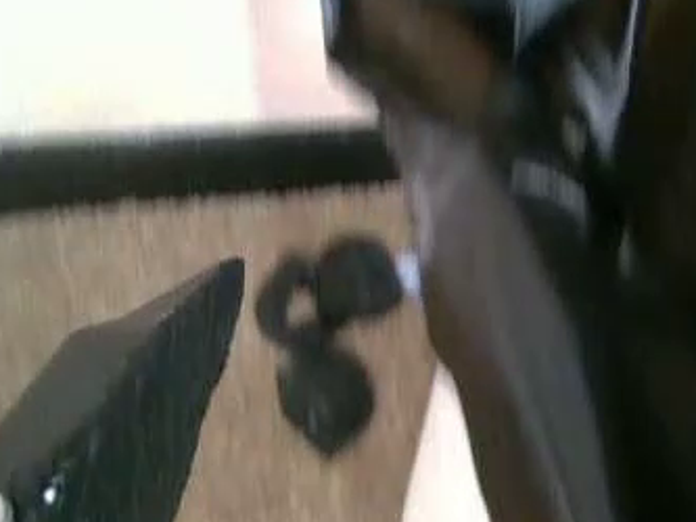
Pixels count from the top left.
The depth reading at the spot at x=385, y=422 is 49.2cm.
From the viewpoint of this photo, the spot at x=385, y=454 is 48.0cm away.
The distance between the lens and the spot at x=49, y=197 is 47.3cm.
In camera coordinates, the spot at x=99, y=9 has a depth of 40.0cm.
